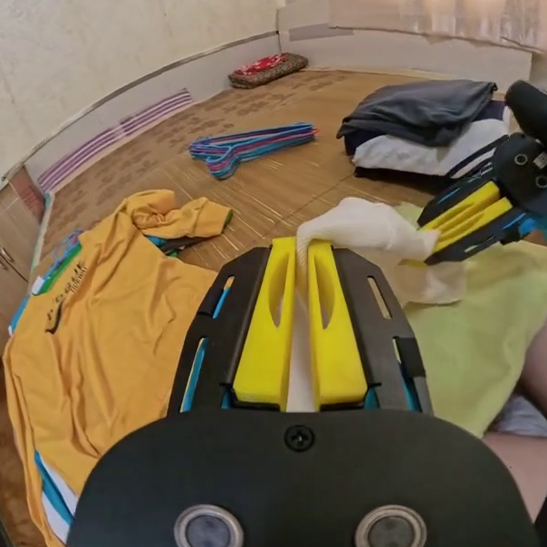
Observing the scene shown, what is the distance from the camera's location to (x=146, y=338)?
0.358m

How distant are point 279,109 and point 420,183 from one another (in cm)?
86.7

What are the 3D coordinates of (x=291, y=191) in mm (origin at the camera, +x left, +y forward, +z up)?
(-39, 572, 190)

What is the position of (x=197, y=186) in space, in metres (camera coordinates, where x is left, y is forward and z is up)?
(0.233, 0.724, 0.256)

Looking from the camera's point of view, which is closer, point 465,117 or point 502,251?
point 502,251

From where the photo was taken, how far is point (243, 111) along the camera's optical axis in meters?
1.154

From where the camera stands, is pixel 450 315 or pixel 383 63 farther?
pixel 383 63

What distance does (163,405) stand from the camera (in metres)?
0.312

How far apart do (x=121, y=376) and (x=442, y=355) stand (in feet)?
1.421

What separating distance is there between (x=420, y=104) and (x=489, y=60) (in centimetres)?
116.6

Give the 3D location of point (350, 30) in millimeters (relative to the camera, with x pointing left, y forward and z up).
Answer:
(-465, 1154, 1623)

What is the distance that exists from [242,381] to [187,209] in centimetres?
55.0

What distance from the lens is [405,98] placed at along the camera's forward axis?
0.397 meters

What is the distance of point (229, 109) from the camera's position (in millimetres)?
1269

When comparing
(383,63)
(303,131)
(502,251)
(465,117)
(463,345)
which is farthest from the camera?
(383,63)

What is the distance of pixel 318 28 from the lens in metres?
1.315

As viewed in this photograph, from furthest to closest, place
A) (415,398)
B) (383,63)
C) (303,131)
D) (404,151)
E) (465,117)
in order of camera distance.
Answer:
(383,63), (303,131), (404,151), (465,117), (415,398)

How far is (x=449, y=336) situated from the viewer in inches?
9.30

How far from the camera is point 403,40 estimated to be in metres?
0.964

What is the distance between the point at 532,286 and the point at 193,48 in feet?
7.337

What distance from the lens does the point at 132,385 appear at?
13.17 inches

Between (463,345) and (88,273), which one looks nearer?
(463,345)

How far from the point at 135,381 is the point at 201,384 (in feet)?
1.158
